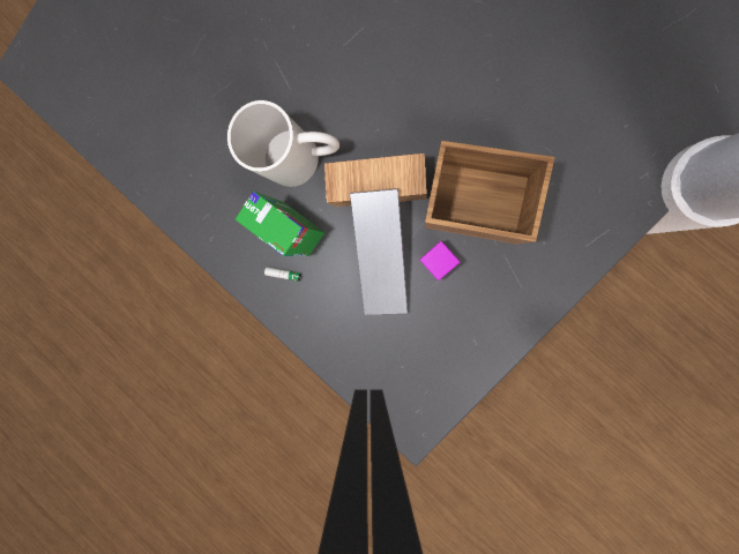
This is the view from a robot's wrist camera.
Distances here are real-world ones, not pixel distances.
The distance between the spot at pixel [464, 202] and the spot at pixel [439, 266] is 8.1 cm.
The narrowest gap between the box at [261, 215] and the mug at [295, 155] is 1.9 cm.
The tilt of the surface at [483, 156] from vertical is 1 deg.
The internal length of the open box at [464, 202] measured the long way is 9.4 cm.
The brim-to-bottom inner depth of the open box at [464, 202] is 7.3 cm.
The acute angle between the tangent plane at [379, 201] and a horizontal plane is 17 deg.
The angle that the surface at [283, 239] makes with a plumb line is 90 deg.
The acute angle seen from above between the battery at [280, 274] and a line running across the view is 10 deg.
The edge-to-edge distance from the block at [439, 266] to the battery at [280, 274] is 14.6 cm.
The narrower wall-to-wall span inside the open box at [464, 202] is 6.9 cm.
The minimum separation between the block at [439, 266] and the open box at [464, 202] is 1.2 cm.
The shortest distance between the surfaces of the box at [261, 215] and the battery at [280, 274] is 2.3 cm.
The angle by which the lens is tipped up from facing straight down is 10 deg.
